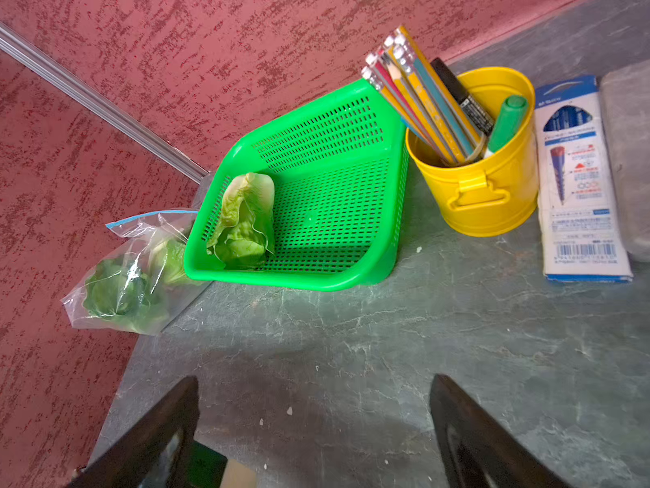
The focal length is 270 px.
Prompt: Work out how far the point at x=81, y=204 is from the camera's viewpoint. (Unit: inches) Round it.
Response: 24 inches

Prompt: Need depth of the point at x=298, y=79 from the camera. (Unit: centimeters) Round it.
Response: 52 centimeters

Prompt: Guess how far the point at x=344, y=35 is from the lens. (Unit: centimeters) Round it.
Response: 44 centimeters

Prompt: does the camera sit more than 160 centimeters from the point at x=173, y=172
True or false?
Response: False

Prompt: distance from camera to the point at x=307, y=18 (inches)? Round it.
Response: 16 inches

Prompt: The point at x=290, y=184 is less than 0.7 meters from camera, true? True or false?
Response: True

